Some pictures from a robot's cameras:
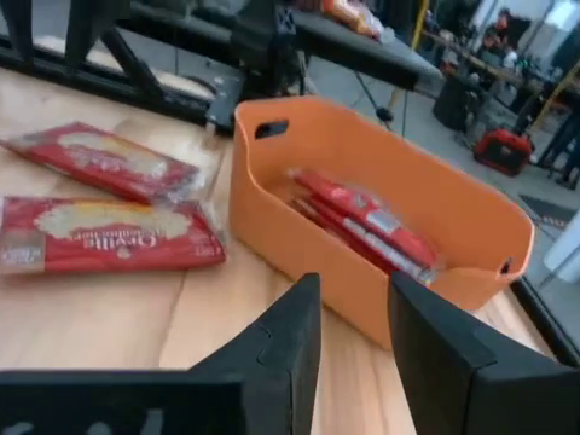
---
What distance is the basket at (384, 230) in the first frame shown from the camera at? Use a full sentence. Looking through the camera, the basket at (384, 230) in the first frame shown is about 36.8 cm away.
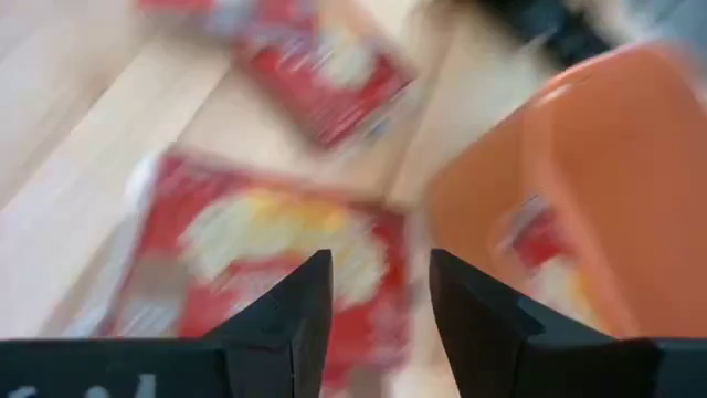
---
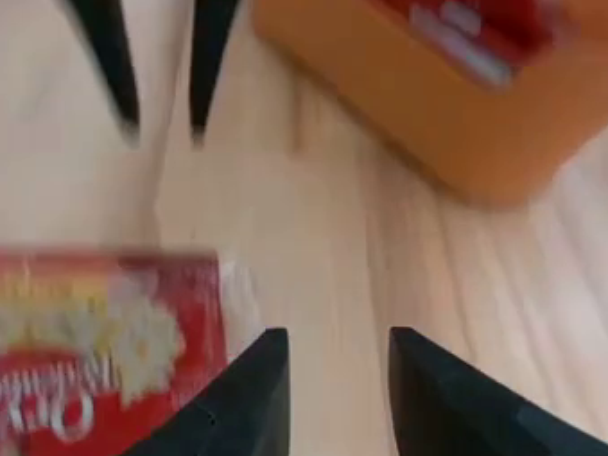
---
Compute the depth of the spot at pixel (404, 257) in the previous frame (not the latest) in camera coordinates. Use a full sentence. In camera coordinates, the spot at pixel (404, 257) in the previous frame (not the latest) has a depth of 24.1 cm.
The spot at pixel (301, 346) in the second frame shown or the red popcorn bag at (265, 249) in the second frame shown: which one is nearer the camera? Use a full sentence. Between the spot at pixel (301, 346) in the second frame shown and the red popcorn bag at (265, 249) in the second frame shown, the one closer to the camera is the spot at pixel (301, 346) in the second frame shown.
